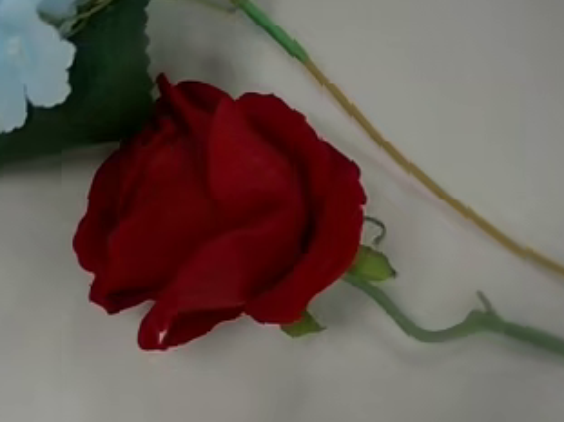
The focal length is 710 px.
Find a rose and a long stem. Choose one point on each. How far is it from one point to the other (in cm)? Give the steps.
Rose: at (209, 209), depth ~ 18.9 cm
Long stem: at (247, 8), depth ~ 26.4 cm
Offset across the image ~ 7.4 cm
Depth offset = 26.4 - 18.9 = 7.5 cm
Distance = sqrt(offset across the image**2 + depth offset**2) = sqrt(7.4**2 + 7.5**2) = 10.5 cm
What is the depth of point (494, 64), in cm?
28.8
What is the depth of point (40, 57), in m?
0.20
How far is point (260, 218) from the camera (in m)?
0.19
